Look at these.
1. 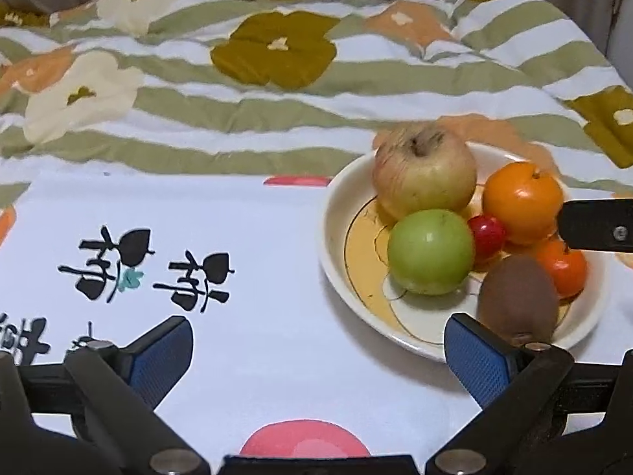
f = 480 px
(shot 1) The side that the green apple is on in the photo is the right.
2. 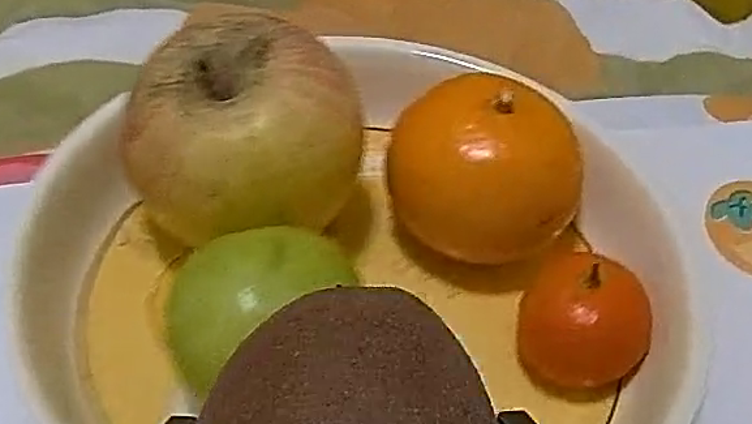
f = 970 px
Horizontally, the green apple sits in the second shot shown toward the left.
